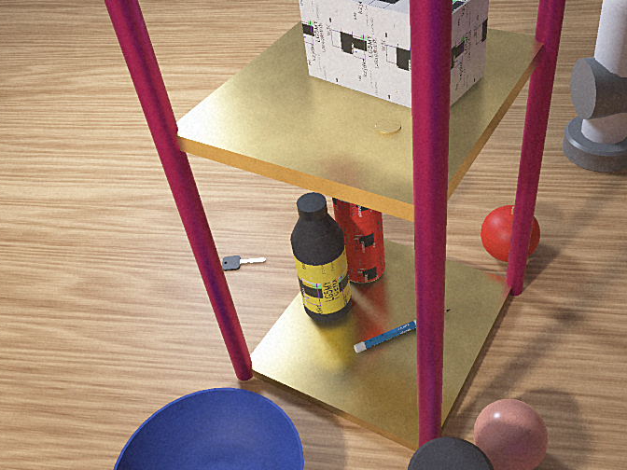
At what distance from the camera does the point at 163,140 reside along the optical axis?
0.498 m

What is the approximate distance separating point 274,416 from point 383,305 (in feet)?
0.617

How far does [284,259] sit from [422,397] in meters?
0.345

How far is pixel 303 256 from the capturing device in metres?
0.675

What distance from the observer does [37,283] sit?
2.845 ft

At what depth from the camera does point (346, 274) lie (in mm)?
715

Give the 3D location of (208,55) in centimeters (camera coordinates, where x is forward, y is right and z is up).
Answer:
(126.7, -20.0, 34.4)

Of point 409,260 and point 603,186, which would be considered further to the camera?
point 603,186

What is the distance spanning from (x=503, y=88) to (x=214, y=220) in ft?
1.687

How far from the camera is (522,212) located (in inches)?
26.18

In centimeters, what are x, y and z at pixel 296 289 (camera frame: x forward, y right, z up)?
(80.3, -2.1, -6.7)

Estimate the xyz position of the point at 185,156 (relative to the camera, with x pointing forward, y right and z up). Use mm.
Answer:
(518, -100, 62)

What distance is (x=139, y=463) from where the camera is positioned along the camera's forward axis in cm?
62.9

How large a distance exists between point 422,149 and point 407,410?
1.188ft

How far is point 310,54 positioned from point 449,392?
359 millimetres

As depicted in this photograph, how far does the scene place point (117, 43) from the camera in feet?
4.425

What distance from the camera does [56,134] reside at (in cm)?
112.3

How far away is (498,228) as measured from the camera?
2.480 ft

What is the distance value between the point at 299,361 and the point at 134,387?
18.5cm
